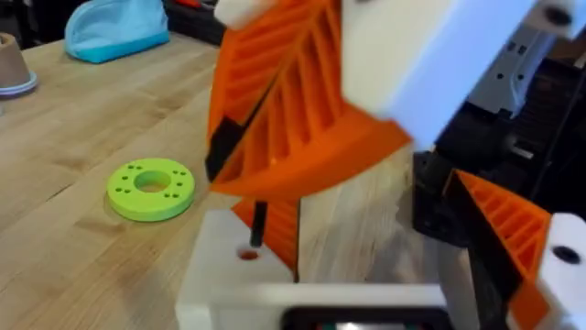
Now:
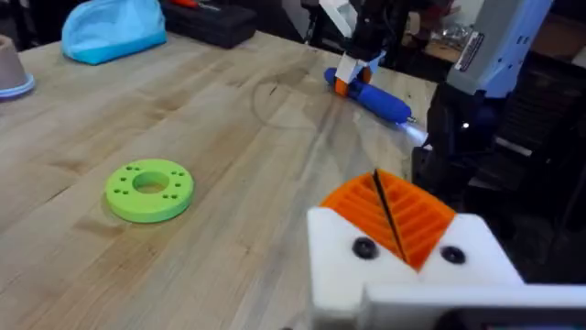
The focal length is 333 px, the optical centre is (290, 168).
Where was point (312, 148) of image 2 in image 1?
hidden
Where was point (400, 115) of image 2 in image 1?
hidden
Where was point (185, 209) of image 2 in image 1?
[186, 208]
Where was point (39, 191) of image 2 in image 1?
[41, 189]
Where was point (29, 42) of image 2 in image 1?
[31, 40]
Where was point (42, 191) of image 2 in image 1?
[44, 189]
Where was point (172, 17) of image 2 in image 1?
[175, 17]
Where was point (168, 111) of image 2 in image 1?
[170, 110]
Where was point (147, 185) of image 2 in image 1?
[149, 184]
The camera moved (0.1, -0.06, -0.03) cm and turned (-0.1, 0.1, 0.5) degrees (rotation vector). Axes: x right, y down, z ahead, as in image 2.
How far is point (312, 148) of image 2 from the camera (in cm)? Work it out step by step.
Same point in image 1: hidden, so can't triangulate
Estimated depth ≈ 51.6 cm
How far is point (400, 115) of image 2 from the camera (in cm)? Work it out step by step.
Same point in image 1: hidden, so can't triangulate
Estimated depth ≈ 62.9 cm
